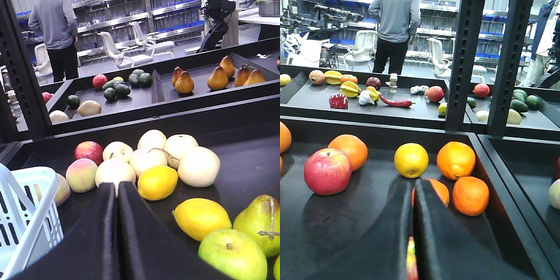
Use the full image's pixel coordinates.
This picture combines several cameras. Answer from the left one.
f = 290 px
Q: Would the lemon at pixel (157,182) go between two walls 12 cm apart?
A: yes
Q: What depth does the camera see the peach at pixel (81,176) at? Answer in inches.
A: From where the picture was taken, the peach at pixel (81,176) is about 25.2 in away.
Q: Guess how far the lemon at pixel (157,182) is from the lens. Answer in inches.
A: From the viewpoint of this photo, the lemon at pixel (157,182) is 21.8 in away.
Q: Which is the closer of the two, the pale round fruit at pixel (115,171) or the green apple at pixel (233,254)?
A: Between the pale round fruit at pixel (115,171) and the green apple at pixel (233,254), the one more in the foreground is the green apple.
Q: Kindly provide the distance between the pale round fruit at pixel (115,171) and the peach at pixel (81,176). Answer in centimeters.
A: Straight-line distance, the pale round fruit at pixel (115,171) to the peach at pixel (81,176): 9.2 cm.
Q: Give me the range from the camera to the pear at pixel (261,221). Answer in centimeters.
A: From the viewpoint of this photo, the pear at pixel (261,221) is 38.2 cm away.
